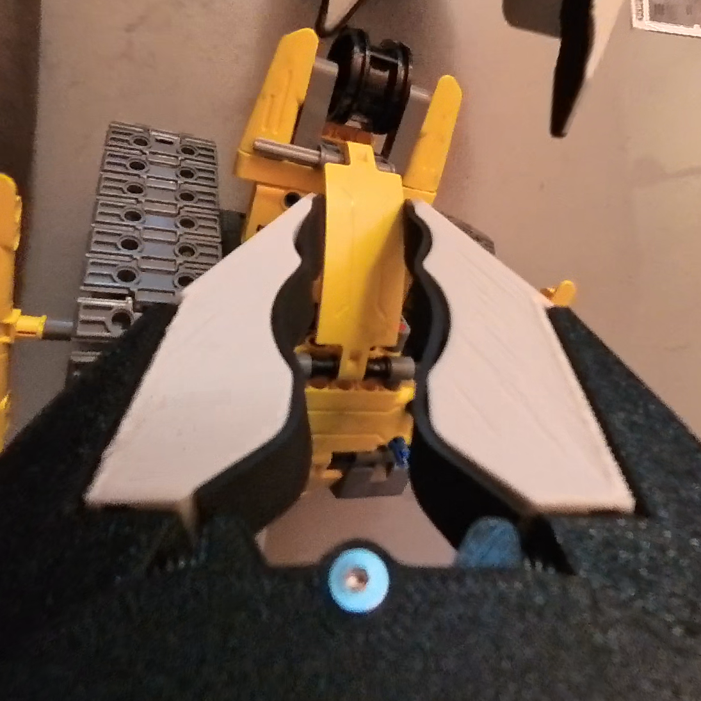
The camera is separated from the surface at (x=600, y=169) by 30cm.
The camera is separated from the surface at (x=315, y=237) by 12cm.
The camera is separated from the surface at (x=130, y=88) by 23cm.
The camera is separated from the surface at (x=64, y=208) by 23cm.
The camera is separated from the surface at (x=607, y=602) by 6cm.
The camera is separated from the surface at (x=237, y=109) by 24cm.
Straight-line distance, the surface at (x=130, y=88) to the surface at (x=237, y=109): 5cm.
